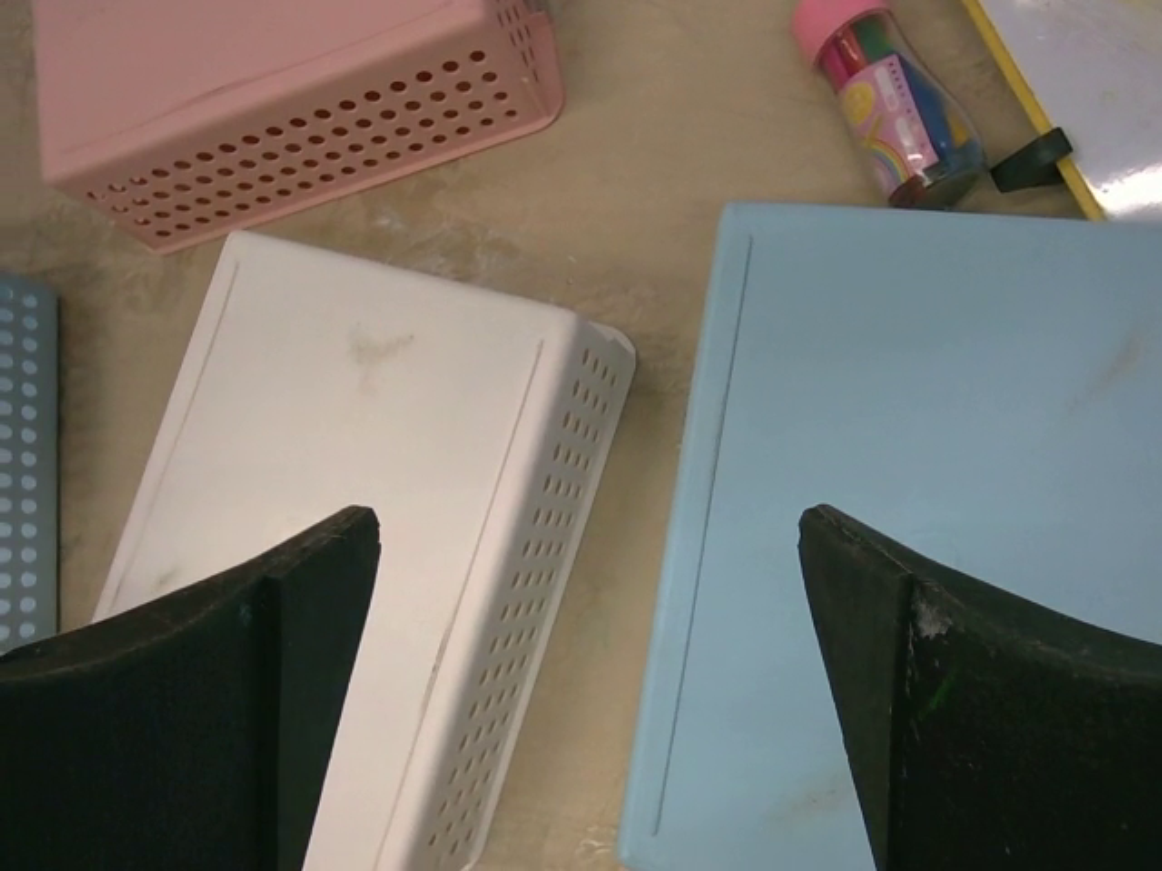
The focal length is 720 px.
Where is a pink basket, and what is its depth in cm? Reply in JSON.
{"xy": [273, 91], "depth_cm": 35.5}
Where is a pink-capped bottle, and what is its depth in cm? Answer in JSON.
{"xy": [890, 100], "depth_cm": 32.0}
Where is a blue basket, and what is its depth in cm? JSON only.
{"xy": [908, 508], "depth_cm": 25.7}
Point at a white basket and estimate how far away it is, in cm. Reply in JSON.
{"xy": [345, 418], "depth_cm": 31.7}
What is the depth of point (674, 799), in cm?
26.2
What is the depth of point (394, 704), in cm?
29.3
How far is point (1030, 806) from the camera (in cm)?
7.2
